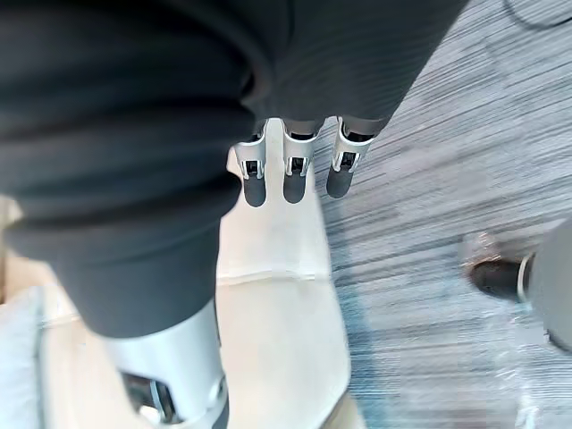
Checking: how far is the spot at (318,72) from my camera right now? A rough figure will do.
7 cm
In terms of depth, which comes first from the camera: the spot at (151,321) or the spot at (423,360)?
the spot at (151,321)
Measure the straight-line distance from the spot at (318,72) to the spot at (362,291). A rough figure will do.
57 cm
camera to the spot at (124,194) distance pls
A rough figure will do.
6 cm
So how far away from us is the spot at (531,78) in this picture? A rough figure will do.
46 cm
